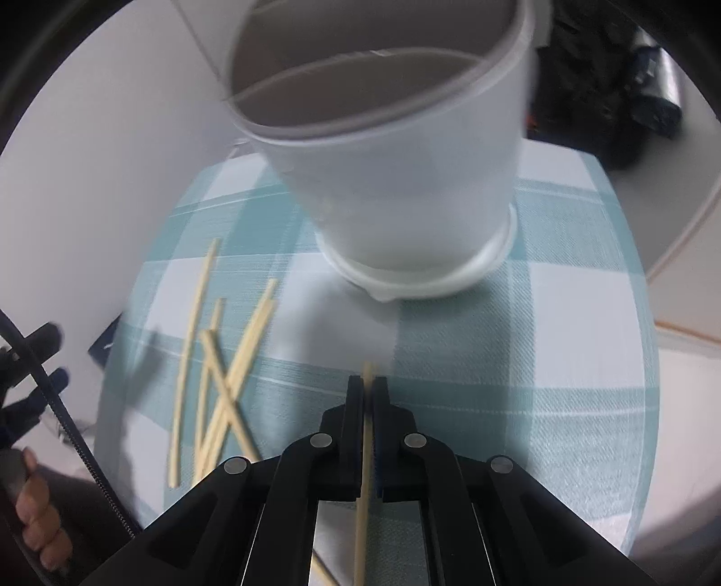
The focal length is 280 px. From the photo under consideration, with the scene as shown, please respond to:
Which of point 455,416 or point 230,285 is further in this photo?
point 230,285

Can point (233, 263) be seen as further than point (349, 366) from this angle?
Yes

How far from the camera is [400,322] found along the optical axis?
4.62 inches

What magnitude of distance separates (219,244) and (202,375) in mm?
96

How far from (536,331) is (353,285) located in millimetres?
85

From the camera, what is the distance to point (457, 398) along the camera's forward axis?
0.327 feet

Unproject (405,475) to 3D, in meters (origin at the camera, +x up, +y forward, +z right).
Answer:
(-0.043, 0.064, 0.010)

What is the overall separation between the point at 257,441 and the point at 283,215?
0.449 ft

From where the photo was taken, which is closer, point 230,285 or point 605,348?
point 605,348

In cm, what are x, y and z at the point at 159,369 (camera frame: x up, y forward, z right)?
(-3.8, 14.6, -14.1)

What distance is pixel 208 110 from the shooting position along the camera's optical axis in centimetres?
74.7

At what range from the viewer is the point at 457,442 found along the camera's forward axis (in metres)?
0.093

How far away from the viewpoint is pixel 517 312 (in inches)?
4.17

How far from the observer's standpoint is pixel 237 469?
6.2 centimetres

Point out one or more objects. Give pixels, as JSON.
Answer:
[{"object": "holder", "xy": [397, 180]}]

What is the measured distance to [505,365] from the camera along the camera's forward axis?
0.100m

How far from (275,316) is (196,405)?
71 mm

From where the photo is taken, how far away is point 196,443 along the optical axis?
0.389 feet
